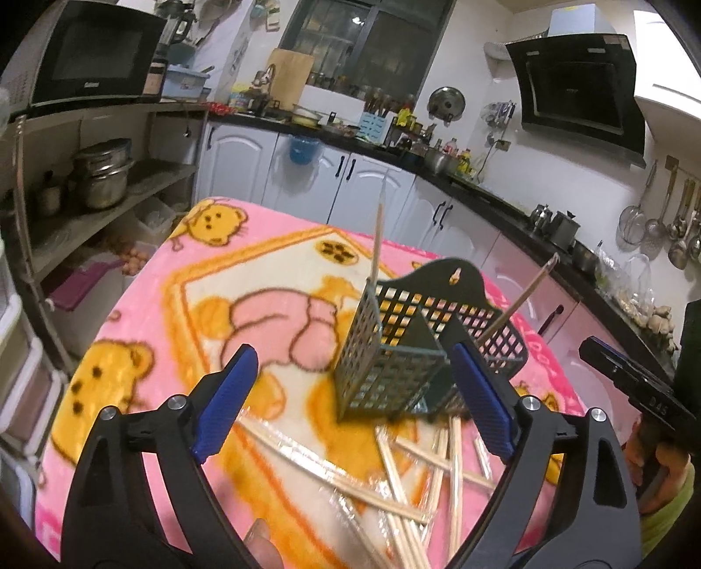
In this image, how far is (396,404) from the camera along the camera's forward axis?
0.784ft

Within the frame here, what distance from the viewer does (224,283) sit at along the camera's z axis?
346 millimetres

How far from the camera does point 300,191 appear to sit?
146.0 cm

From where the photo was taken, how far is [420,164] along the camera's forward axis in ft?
5.323

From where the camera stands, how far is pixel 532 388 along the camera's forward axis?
14.15 inches

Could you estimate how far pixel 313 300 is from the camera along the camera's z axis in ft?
1.255

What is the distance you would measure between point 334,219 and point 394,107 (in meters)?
1.035

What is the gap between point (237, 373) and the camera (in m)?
0.094

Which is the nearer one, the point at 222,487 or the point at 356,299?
the point at 222,487

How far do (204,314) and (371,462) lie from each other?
244 millimetres

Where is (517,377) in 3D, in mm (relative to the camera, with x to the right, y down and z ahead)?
(286, 170, 374)

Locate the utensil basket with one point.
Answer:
(394, 346)

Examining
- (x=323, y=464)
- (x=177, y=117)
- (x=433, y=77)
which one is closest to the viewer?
(x=323, y=464)

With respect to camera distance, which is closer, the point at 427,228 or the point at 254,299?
the point at 254,299

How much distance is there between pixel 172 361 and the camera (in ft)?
0.718

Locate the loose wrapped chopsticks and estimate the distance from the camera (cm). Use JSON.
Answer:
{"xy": [436, 481], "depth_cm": 19.6}

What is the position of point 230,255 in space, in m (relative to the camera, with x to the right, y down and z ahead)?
(-0.193, -0.037, 0.405)

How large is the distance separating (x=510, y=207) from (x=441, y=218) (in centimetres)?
38.2

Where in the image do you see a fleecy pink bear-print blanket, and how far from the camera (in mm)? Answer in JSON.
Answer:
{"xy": [145, 350], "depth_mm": 212}

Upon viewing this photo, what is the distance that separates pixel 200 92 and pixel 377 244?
1447mm
